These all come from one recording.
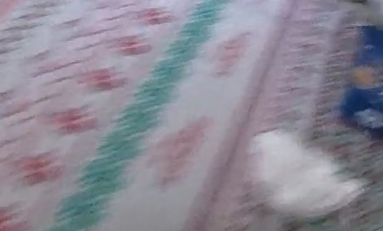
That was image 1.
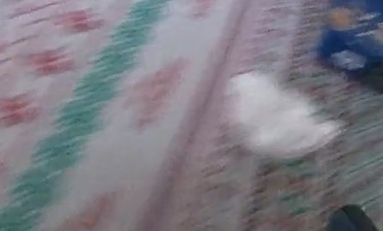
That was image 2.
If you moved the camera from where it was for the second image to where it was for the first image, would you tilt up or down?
Up
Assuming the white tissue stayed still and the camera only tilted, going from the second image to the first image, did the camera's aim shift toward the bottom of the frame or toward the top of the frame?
Toward the top of the frame
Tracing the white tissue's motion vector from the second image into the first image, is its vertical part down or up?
Down
